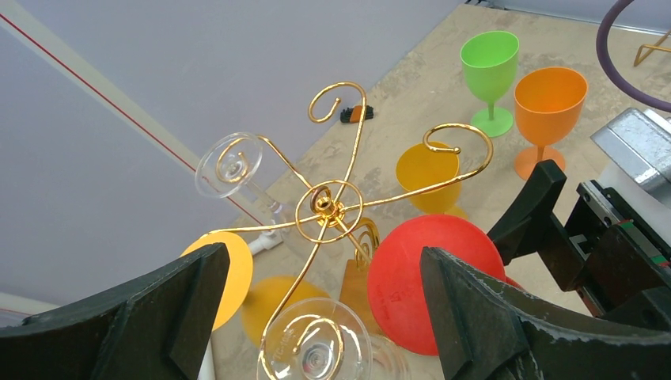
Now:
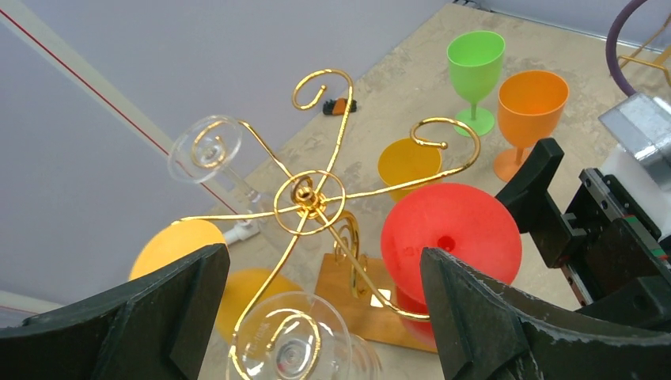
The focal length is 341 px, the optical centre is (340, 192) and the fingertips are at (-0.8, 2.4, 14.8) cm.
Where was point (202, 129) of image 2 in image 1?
[225, 146]
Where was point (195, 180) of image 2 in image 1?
[221, 194]
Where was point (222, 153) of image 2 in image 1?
[245, 168]
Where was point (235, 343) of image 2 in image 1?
[263, 348]
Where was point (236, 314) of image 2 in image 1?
[264, 320]
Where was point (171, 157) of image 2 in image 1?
[198, 173]
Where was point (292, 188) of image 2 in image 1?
[311, 198]
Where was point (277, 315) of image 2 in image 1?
[301, 321]
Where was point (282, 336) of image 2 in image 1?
[306, 340]
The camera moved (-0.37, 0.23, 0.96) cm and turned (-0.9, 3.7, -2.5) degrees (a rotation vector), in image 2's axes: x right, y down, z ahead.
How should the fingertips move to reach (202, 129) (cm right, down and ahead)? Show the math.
In image 1: (225, 146)
Lens distortion: small
Without the rotation = (225, 146) rotated by (0.9, -3.7, 2.5) degrees = (202, 134)
Shift in y = 134 - 129 = 5 px, too small to triangulate
Depth by eye ≈ 29.9 cm
Right of the camera = (x - centre x) * depth / focal length = (202 - 340) * 29.9 / 341 = -12.1 cm
Down from the camera = (y - centre y) * depth / focal length = (129 - 192) * 29.9 / 341 = -5.5 cm
Offset = (right, down, depth) - fingertips = (-12.1, -5.5, 29.9) - (-0.8, 2.4, 14.8) = (-11.3, -7.9, 15.1) cm
Between the fingers? no
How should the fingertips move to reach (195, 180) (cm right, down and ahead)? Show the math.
In image 1: (221, 194)
Lens distortion: small
Without the rotation = (221, 194) rotated by (0.9, -3.7, 2.5) degrees = (196, 183)
Shift in y = 183 - 180 = 3 px, too small to triangulate
Depth by eye ≈ 27.1 cm
Right of the camera = (x - centre x) * depth / focal length = (195 - 340) * 27.1 / 341 = -11.5 cm
Down from the camera = (y - centre y) * depth / focal length = (180 - 192) * 27.1 / 341 = -1.0 cm
Offset = (right, down, depth) - fingertips = (-11.5, -1.0, 27.1) - (-0.8, 2.4, 14.8) = (-10.7, -3.4, 12.3) cm
Between the fingers? no
